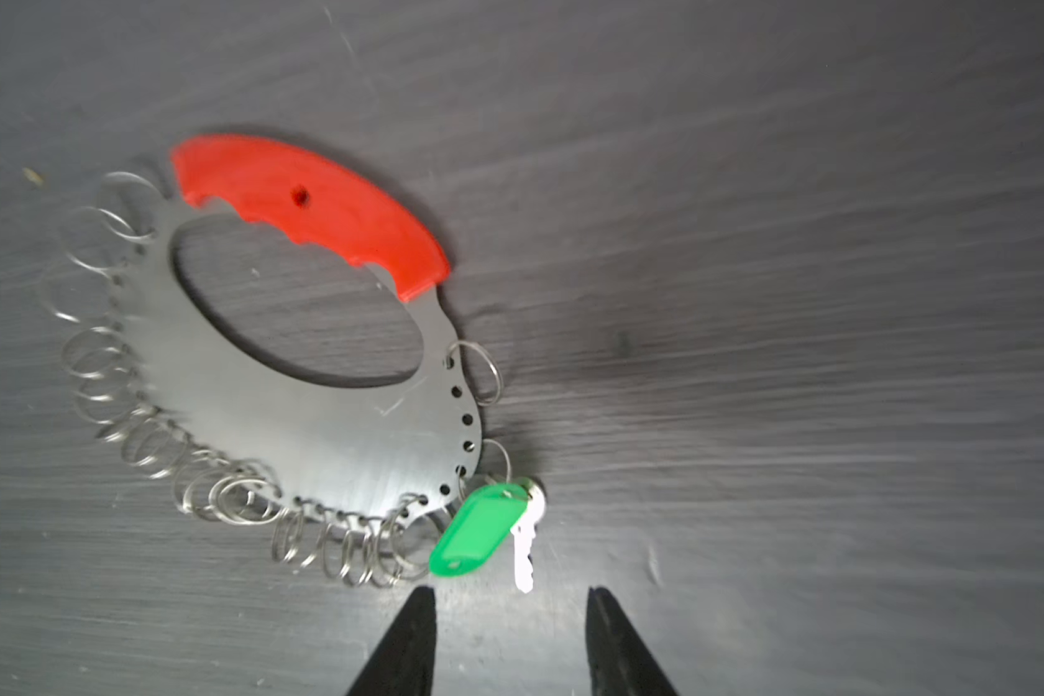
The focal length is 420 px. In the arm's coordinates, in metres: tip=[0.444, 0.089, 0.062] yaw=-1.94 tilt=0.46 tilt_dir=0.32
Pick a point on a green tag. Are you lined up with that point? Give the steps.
Green tag: at (494, 506)
Spot straight below the gripper: (553, 506)
Gap right in the image ≈ -0.016 m
Gap up in the image ≈ 0.006 m
Image right, in the arm's axes = (cos(yaw), sin(yaw)) = (cos(-1.94), sin(-1.94)) = (-0.361, -0.933)
Image up, in the arm's axes = (-sin(yaw), cos(yaw)) = (0.933, -0.361)
Move = gap right * image right + gap up * image up = -0.016 * (-0.361, -0.933) + 0.006 * (0.933, -0.361) = (0.011, 0.013) m
Target = tip + move = (0.444, 0.089) + (0.011, 0.013) = (0.455, 0.102) m
Distance to move = sqrt(0.011^2 + 0.013^2) = 0.017 m
Lined up (within 0.02 m)? 0.017 < 0.02, so yes
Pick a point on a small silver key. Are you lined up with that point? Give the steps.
Small silver key: at (523, 532)
Spot straight below the gripper: (553, 506)
Gap right in the image ≈ -0.011 m
Gap up in the image ≈ -0.011 m
Image right, in the arm's axes = (cos(yaw), sin(yaw)) = (cos(-1.94), sin(-1.94)) = (-0.361, -0.933)
Image up, in the arm's axes = (-sin(yaw), cos(yaw)) = (0.933, -0.361)
Move = gap right * image right + gap up * image up = -0.011 * (-0.361, -0.933) + (-0.011) * (0.933, -0.361) = (-0.006, 0.014) m
Target = tip + move = (0.444, 0.089) + (-0.006, 0.014) = (0.438, 0.103) m
Distance to move = sqrt((-0.006)^2 + 0.014^2) = 0.015 m
Lined up (within 0.02 m)? 0.015 < 0.02, so yes
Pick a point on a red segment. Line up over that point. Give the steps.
Red segment: at (283, 185)
Spot straight below the gripper: (553, 506)
Gap right in the image ≈ -0.095 m
Gap up in the image ≈ 0.105 m
Image right, in the arm's axes = (cos(yaw), sin(yaw)) = (cos(-1.94), sin(-1.94)) = (-0.361, -0.933)
Image up, in the arm's axes = (-sin(yaw), cos(yaw)) = (0.933, -0.361)
Move = gap right * image right + gap up * image up = -0.095 * (-0.361, -0.933) + 0.105 * (0.933, -0.361) = (0.132, 0.051) m
Target = tip + move = (0.444, 0.089) + (0.132, 0.051) = (0.576, 0.140) m
Distance to move = sqrt(0.132^2 + 0.051^2) = 0.142 m
Lined up already (within 0.02 m)? 0.142 >= 0.02, so no
